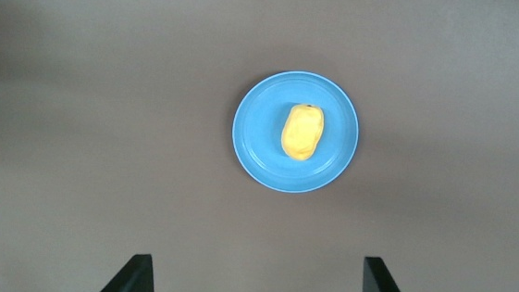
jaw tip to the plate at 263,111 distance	41 centimetres
